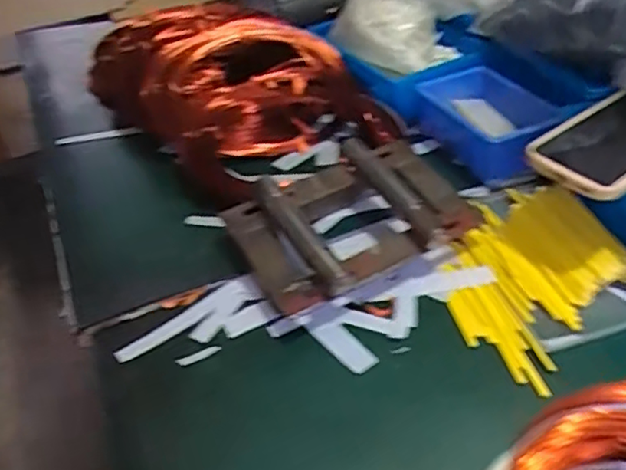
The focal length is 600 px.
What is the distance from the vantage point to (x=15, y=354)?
60.05 inches

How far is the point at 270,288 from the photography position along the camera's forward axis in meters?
0.493

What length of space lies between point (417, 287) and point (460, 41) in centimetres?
38.9

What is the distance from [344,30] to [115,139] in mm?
309

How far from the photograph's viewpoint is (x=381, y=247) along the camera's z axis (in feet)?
1.645

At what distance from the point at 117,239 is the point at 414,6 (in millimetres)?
422

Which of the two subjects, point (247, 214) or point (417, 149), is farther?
point (417, 149)

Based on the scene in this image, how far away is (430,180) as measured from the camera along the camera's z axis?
0.556m

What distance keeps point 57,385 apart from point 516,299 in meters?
1.307

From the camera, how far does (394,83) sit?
66.2cm

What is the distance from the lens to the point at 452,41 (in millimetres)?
752

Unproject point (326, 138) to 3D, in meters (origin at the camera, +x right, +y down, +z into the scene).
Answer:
(0.016, -0.112, 0.696)

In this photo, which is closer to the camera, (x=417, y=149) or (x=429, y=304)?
(x=429, y=304)

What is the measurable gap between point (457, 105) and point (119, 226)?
395 mm

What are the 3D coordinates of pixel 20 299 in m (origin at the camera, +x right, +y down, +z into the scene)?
(-0.759, 0.167, 1.620)

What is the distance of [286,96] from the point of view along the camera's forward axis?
64.9cm

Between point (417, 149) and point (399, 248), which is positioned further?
point (417, 149)

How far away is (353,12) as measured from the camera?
0.735 meters

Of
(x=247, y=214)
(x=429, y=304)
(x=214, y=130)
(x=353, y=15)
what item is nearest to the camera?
(x=429, y=304)

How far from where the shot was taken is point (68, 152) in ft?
2.450

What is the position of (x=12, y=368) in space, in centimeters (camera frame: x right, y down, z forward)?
(-72.2, 32.2, 150.5)

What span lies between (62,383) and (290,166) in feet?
3.638

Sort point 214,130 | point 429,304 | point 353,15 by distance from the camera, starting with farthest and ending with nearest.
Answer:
1. point 353,15
2. point 214,130
3. point 429,304
